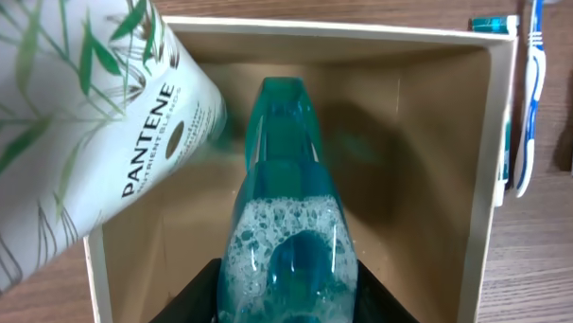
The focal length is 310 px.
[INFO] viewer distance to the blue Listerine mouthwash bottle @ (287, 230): 7.1 centimetres
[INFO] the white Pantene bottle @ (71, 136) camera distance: 5.5 centimetres
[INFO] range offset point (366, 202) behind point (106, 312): 10.9 centimetres
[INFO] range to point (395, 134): 23.9 centimetres
